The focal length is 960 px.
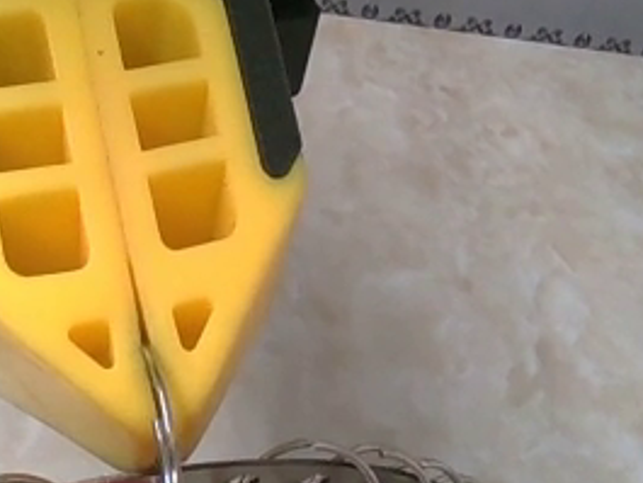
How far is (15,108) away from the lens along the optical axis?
11.3cm

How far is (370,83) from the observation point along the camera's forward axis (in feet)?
2.07

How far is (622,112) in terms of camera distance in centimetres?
67.8

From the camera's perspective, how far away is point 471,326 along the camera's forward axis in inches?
19.89

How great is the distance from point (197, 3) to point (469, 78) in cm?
55.5

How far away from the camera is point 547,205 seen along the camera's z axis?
58.8 centimetres

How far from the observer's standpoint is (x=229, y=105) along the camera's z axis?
4.81 inches

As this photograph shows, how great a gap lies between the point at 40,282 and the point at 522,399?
39.9 centimetres

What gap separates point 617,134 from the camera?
657mm

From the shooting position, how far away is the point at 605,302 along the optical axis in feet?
1.78

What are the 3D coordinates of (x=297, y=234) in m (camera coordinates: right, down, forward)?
(-0.014, -0.004, 0.519)

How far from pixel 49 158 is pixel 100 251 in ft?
0.05

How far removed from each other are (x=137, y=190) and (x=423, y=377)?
37.2 cm

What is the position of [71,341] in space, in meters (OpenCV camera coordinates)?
(-0.030, 0.012, 0.111)

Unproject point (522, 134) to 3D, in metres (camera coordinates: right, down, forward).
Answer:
(0.126, -0.069, 0.632)

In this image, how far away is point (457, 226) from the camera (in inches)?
21.83

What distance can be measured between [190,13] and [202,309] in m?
0.04
